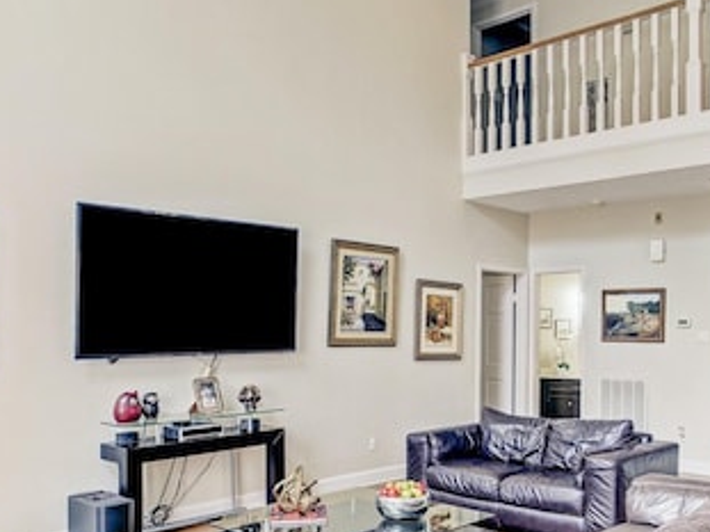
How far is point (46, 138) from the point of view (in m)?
4.61

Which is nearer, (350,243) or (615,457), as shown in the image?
(615,457)

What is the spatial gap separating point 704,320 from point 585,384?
1.40 m

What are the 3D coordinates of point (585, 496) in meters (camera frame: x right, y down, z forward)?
(1.34, 1.34, 4.06)

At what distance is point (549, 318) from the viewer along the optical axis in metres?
9.37

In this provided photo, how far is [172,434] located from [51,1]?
2.61 meters

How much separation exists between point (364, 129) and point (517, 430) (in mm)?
2800

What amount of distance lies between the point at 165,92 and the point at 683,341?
4.88 meters

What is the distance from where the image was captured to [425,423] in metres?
6.60

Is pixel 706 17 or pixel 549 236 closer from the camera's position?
pixel 706 17

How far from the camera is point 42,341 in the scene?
4.50m

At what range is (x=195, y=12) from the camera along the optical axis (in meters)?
5.29

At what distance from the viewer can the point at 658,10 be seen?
565 centimetres

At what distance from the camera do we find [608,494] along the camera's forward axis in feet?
12.9

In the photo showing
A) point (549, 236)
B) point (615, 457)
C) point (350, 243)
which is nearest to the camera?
point (615, 457)

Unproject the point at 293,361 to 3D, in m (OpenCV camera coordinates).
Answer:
(-0.45, 0.74, 5.67)

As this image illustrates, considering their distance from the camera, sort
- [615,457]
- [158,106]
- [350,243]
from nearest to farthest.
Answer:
[615,457] < [158,106] < [350,243]

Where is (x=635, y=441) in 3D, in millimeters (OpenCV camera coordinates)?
(1802, 1125, 4477)

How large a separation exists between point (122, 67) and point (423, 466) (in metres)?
3.20

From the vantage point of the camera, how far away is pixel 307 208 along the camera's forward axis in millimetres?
5833

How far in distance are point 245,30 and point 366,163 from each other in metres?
1.38

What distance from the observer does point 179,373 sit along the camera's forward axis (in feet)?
16.5
